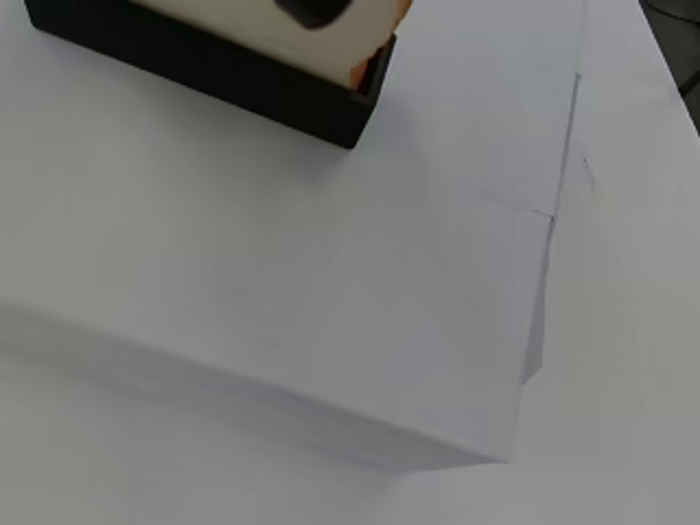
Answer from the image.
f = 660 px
Am I right that pixel (519,127) is closer to the camera than pixel (375,75), or not?
a) Yes
b) No
Answer:
b)
How far is pixel (407,281) from where the picture was taken?
a) 0.23 meters
b) 0.41 meters
Answer:
a)
Find the distance between pixel (152,281) and the camera.
a) 0.20 meters
b) 0.42 meters
c) 0.86 meters
d) 1.79 meters
Answer:
a)
Tell me the distance between pixel (545,38) and pixel (482,147).
a) 0.07 meters
b) 0.15 meters
c) 0.34 meters
Answer:
a)
Compute the depth of pixel (545,38) in camera coordinates.
a) 0.19 meters
b) 0.29 meters
Answer:
b)
How far apart, point to point, are pixel (519,127) and pixel (407,281)?
a) 0.09 meters
b) 0.18 meters
c) 0.38 meters
d) 0.04 meters
Answer:
a)
